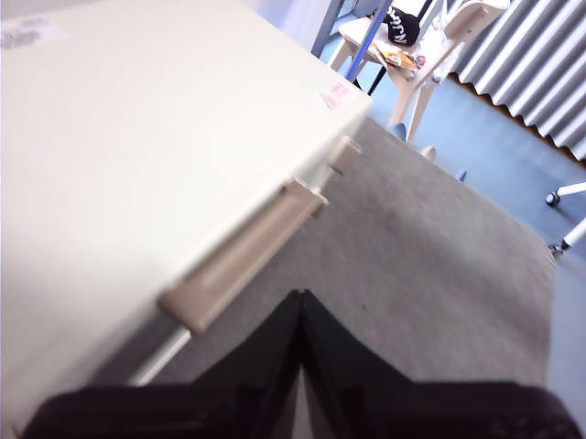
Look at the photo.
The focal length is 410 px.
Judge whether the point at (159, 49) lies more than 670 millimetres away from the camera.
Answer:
no
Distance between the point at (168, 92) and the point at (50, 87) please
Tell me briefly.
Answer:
72 millimetres or so.
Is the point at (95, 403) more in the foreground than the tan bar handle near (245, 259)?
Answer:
yes
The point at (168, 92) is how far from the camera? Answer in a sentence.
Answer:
It's 296 millimetres away.
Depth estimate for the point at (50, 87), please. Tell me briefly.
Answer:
About 259 millimetres from the camera.
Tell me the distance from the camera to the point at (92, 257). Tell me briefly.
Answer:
About 201 millimetres.
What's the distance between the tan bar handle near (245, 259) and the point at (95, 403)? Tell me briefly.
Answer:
Approximately 198 millimetres.
